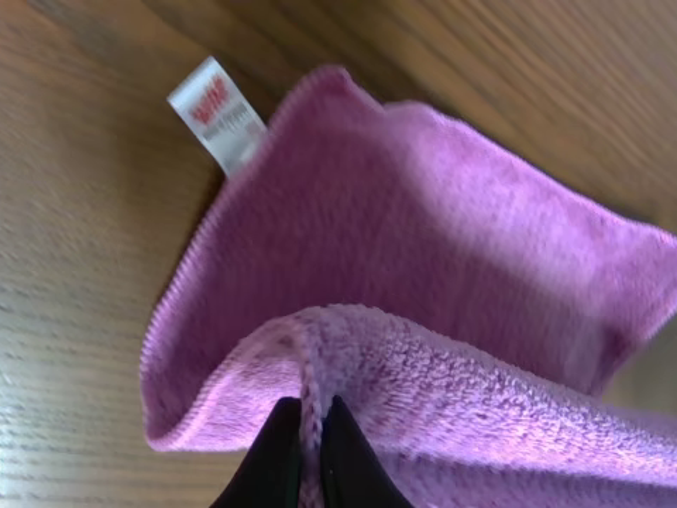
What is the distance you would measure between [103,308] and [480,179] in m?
0.169

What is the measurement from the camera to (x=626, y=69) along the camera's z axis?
0.875ft

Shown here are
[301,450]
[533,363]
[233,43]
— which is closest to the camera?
[301,450]

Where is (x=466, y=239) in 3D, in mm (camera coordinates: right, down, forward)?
(60, -7, 224)

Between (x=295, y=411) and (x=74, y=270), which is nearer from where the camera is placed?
(x=295, y=411)

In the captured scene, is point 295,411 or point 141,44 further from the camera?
point 141,44

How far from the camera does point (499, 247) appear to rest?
239 mm

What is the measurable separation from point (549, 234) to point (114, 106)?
22.3 cm

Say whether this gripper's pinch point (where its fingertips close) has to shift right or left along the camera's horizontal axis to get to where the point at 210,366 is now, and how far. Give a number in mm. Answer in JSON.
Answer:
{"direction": "left", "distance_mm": 39}

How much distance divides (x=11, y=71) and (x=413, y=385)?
14.4 cm

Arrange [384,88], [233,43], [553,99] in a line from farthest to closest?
1. [553,99]
2. [384,88]
3. [233,43]

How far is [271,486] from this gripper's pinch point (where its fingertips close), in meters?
0.036

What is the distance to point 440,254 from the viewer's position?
0.715 ft

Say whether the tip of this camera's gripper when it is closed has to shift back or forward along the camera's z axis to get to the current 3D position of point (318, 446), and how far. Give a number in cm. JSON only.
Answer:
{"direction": "back", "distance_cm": 2.0}

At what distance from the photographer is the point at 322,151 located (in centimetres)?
17.3

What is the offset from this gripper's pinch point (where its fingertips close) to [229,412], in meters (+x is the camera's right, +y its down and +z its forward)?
(-0.026, 0.017, 0.049)

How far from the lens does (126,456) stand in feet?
0.530

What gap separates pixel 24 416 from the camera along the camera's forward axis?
140 millimetres

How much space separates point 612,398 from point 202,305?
32.1 centimetres

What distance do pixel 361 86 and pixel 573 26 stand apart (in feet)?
0.425

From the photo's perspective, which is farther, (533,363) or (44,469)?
(533,363)

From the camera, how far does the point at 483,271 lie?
0.777 feet

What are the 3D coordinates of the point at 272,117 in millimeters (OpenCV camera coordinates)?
(-24, -49, 163)

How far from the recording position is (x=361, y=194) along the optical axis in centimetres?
18.7

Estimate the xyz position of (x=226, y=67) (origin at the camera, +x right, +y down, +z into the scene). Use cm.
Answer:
(-3.8, -6.3, 15.0)

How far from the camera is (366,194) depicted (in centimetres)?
18.8

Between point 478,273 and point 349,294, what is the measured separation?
0.077 metres
